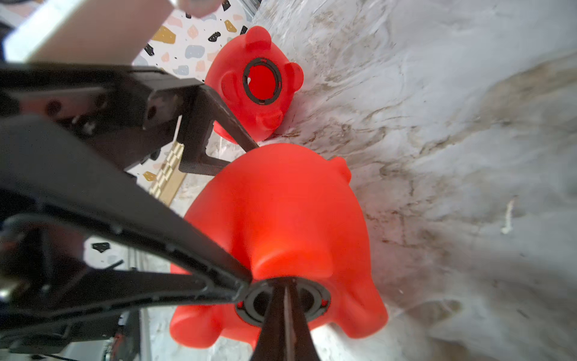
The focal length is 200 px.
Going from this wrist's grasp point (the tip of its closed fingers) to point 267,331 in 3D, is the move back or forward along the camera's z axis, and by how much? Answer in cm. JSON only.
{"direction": "back", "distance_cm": 2.9}

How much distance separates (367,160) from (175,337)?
0.160 metres

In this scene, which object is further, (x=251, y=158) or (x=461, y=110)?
(x=461, y=110)

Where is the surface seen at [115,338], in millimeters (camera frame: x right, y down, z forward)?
(-279, 246, 335)

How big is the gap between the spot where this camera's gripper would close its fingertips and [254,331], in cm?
2.9

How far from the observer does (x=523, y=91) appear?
11.5cm

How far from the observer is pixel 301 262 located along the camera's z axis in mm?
77

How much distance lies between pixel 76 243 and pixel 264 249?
0.063 meters

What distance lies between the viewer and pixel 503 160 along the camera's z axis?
0.361ft

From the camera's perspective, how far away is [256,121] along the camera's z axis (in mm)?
225

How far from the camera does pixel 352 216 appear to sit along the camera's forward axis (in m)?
0.096

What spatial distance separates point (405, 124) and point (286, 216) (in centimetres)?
12.8

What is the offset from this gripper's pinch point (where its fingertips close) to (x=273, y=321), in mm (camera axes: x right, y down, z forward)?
(-5, -4, -24)

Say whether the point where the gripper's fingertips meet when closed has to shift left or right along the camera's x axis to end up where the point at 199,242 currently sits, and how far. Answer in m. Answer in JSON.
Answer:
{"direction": "left", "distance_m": 0.029}

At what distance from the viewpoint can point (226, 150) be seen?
1.177ft

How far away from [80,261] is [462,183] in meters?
0.185

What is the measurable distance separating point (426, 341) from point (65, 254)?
6.23 inches

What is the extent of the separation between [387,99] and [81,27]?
0.195 meters

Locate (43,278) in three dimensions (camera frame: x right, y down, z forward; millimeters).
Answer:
(-75, 29, 63)

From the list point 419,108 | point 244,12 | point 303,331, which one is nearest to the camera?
point 303,331

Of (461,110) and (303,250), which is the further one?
(461,110)

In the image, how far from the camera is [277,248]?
7.5 cm

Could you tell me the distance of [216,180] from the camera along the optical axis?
106 millimetres

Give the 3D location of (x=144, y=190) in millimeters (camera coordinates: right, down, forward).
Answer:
(-43, 3, 62)

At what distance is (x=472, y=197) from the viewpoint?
11.3 cm

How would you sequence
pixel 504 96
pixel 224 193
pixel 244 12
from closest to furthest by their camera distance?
pixel 224 193 → pixel 504 96 → pixel 244 12

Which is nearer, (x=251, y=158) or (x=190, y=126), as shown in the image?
(x=251, y=158)
